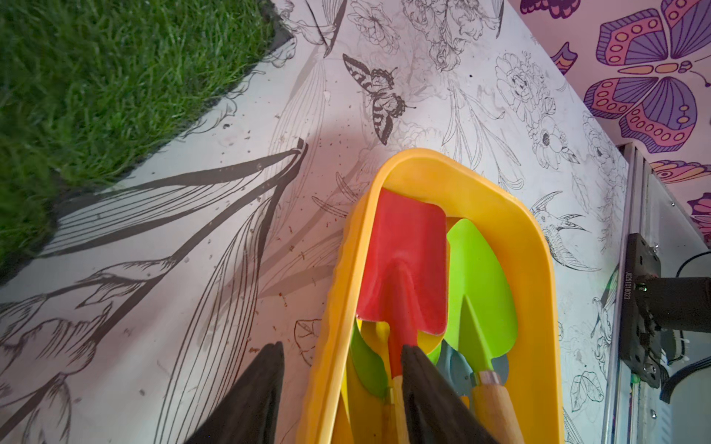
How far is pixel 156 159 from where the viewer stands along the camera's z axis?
0.510 ft

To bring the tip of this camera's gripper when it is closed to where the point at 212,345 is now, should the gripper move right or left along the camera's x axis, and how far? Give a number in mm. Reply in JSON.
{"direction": "left", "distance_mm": 77}

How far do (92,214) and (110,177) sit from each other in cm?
2.9

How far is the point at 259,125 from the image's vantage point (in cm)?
18.7

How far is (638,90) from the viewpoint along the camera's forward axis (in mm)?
422

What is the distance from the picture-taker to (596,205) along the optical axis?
0.373m

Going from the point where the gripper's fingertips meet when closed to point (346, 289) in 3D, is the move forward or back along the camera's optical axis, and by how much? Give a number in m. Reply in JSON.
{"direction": "forward", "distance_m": 0.021}

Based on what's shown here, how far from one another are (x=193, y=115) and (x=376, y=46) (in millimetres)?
193

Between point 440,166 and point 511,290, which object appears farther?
point 511,290

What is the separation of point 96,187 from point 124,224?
0.026 m

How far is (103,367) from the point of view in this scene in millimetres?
127

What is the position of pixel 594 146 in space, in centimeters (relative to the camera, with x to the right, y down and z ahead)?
(41.8, -11.1, 41.4)

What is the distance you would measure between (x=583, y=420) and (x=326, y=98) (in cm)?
39.9

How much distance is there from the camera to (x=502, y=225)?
18.0 centimetres

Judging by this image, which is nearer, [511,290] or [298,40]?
[511,290]

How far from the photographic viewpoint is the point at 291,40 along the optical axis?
215 millimetres

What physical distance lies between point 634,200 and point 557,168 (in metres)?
0.214

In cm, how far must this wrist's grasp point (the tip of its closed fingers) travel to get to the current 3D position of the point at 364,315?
3.8

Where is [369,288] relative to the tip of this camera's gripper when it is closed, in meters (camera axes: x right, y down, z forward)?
(0.014, -0.014, 0.042)

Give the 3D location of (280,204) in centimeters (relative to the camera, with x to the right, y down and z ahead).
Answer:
(-4.6, -0.9, 18.0)

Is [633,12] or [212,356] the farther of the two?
[633,12]

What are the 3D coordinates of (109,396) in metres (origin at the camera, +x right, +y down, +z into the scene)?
(-0.118, 0.084, 0.125)

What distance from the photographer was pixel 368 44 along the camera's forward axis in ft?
0.823

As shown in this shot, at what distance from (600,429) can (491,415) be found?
0.919 feet

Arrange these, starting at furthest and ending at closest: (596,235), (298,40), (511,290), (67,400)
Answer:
(596,235) > (298,40) > (511,290) > (67,400)

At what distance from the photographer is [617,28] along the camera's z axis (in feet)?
1.280

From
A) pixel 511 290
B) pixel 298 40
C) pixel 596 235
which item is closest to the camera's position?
pixel 511 290
